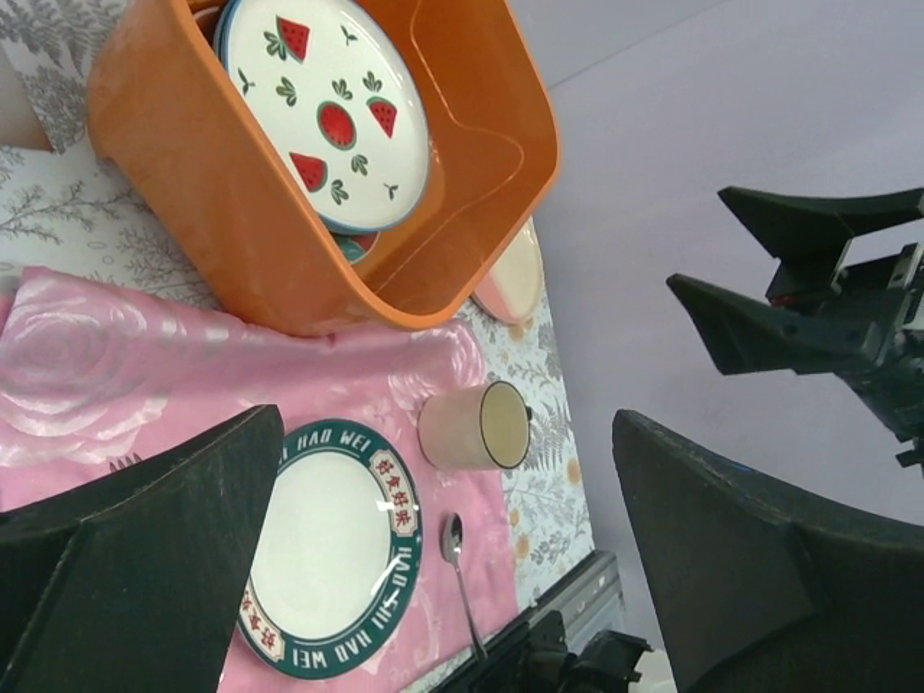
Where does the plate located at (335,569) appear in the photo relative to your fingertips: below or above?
below

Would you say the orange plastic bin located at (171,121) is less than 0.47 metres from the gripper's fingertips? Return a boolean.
true

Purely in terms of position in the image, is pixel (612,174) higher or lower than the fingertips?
higher

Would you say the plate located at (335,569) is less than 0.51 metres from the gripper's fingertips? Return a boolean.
true

